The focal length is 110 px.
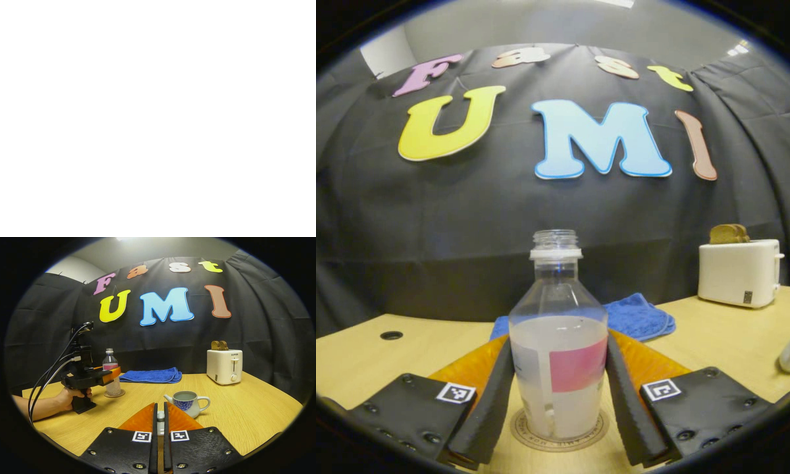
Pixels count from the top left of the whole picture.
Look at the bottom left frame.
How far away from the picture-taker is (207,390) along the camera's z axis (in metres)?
0.353

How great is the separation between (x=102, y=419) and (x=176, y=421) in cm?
22.9

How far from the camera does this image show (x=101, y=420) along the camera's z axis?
0.190 metres

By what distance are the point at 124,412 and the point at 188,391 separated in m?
0.190

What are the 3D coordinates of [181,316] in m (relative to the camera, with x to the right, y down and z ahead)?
(0.139, -0.267, 0.598)

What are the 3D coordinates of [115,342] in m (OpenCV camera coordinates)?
(-0.300, -0.104, 0.691)

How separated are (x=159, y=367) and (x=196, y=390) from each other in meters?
0.324

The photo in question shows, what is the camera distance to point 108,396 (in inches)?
13.19

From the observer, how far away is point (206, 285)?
1.765 feet

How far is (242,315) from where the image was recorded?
19.67 inches

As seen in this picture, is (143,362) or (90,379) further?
(143,362)

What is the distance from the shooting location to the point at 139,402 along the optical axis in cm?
31.1

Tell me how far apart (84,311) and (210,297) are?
1032 millimetres

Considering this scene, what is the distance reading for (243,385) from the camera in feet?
1.046

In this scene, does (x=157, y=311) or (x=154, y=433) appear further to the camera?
(x=157, y=311)

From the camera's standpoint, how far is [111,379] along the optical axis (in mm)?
284
